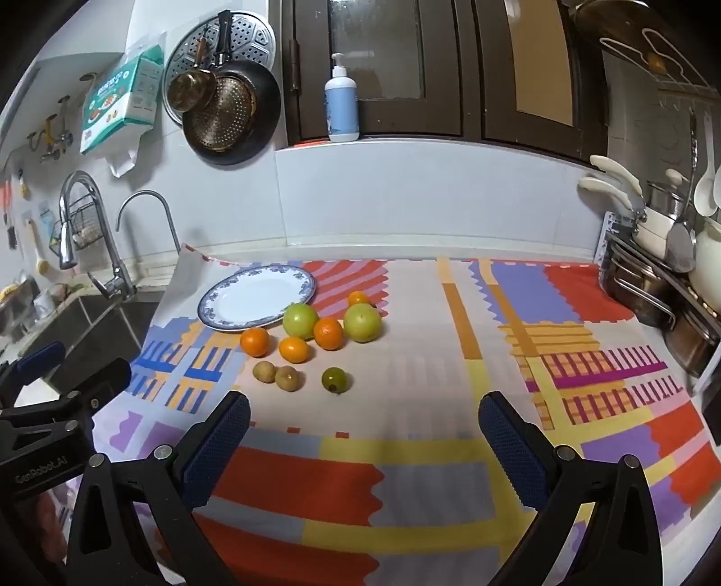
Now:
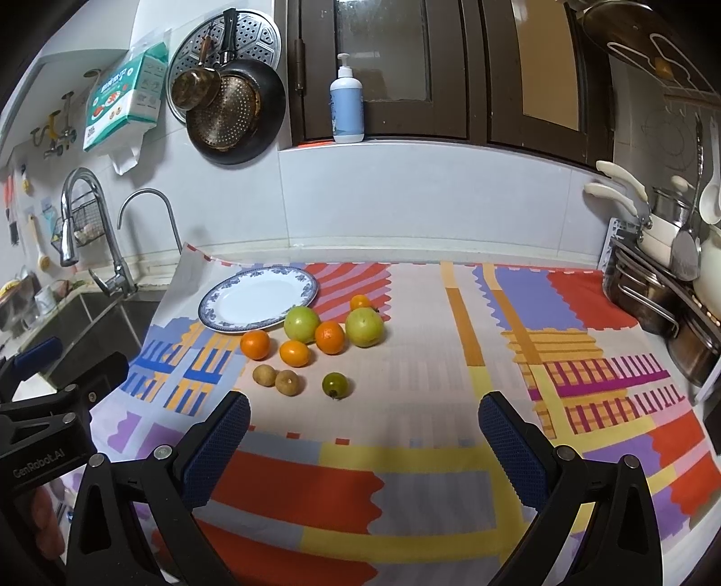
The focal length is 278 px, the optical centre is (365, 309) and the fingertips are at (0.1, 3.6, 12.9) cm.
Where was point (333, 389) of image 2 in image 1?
[332, 384]
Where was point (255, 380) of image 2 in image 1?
[256, 377]
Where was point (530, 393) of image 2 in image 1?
[527, 385]
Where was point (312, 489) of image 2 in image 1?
[313, 483]
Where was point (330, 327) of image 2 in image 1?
[328, 323]
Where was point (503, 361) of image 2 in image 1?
[500, 355]
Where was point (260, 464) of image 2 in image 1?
[262, 459]
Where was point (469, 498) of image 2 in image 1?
[468, 489]
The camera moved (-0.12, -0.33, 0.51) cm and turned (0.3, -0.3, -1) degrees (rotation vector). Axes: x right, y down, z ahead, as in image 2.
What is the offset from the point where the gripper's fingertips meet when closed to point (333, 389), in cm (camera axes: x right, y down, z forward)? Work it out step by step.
Match in image 1: (332, 384)
Lens distortion: small
With the camera's turn undone = (332, 384) rotated by (-0.3, 0.3, 1) degrees = (332, 385)
Parallax in y = 385 - 389 = -4 px, too small to triangulate
Estimated depth ≈ 28.0 cm
Right of the camera ≈ -3.3 cm
Down from the camera ≈ 8.3 cm
From the fingertips = (right, down, depth) - fingertips = (-3.3, 8.3, 28.0) - (0.1, 3.6, 12.9) = (-3.4, 4.7, 15.1) cm
If I closed now, would that point be between the fingertips? no
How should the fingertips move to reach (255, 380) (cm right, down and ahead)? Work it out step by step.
Match in image 1: (256, 377)
Lens distortion: small
With the camera's turn undone = (256, 377) rotated by (-0.3, 0.3, 1) degrees = (256, 377)
Parallax in y = 377 - 380 = -3 px, too small to triangulate
Estimated depth ≈ 30.2 cm
Right of the camera ≈ -12.9 cm
Down from the camera ≈ 8.3 cm
From the fingertips = (right, down, depth) - fingertips = (-12.9, 8.3, 30.2) - (0.1, 3.6, 12.9) = (-13.0, 4.7, 17.3) cm
If I closed now, would that point be between the fingertips? no
